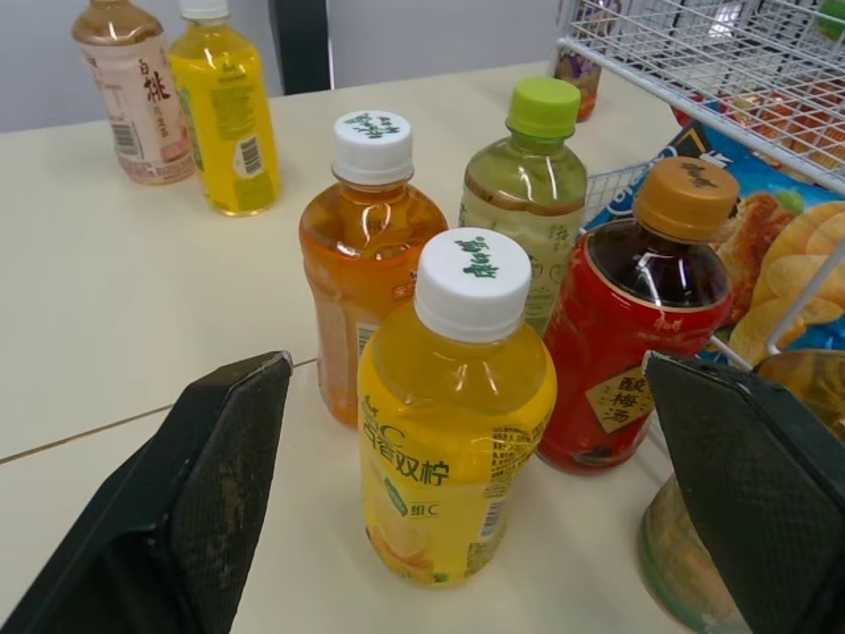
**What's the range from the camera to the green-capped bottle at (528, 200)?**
23.5cm.

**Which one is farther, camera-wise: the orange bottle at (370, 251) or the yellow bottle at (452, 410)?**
The orange bottle.

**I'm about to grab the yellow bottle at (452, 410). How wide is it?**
6.0cm.

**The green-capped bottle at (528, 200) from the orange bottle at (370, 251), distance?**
8.0cm.

